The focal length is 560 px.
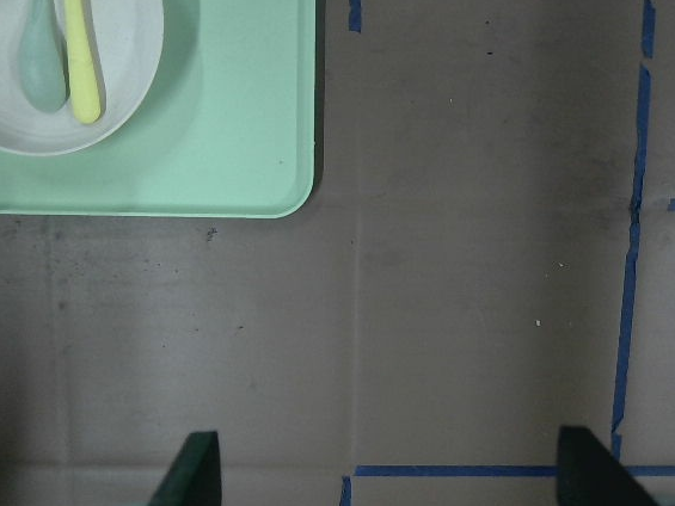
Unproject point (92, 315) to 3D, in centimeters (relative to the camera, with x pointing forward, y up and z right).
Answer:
(46.3, -5.2, -20.3)

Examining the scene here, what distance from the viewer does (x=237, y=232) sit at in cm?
45.4

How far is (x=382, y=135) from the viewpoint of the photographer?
443 millimetres

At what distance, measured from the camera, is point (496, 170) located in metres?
0.449

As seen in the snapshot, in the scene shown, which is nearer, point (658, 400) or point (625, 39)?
point (625, 39)

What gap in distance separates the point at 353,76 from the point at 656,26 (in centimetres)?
24.4

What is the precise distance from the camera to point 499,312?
1.535 feet

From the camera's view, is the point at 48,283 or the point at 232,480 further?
the point at 232,480

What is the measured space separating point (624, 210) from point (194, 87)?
363 mm

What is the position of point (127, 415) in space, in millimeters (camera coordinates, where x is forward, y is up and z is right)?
(477, -139, -179)

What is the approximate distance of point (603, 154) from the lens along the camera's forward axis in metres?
0.448

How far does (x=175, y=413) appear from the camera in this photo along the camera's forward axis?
1.565 ft

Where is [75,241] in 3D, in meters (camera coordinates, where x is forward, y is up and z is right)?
(0.453, 0.009, -0.213)

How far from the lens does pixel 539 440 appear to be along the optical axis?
48.7 cm

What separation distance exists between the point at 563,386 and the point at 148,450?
1.188 feet

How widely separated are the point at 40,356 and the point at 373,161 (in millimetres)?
321

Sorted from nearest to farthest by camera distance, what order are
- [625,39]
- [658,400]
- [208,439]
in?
[208,439]
[625,39]
[658,400]

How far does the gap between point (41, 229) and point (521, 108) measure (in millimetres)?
400

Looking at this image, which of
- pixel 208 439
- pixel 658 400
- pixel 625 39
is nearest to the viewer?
pixel 208 439

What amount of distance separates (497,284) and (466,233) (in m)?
0.051

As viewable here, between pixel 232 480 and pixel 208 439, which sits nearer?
pixel 208 439

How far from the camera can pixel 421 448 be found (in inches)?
19.13

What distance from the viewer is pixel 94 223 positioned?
0.451 metres
